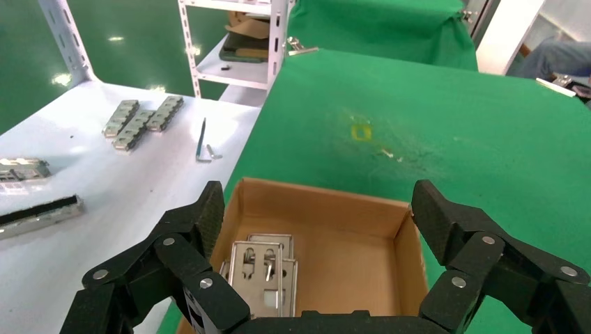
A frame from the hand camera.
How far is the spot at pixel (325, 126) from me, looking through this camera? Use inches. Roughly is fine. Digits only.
19
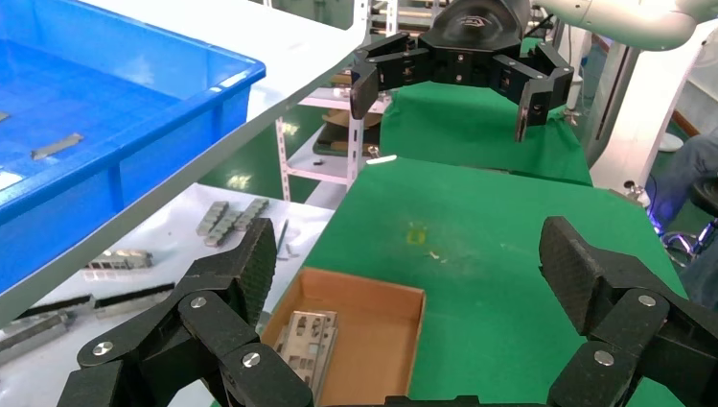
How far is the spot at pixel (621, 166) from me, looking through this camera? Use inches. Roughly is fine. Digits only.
70
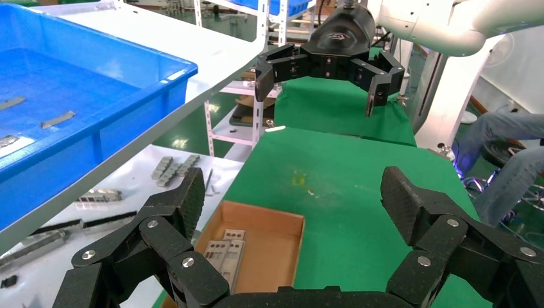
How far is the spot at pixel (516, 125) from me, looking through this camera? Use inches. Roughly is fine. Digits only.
68
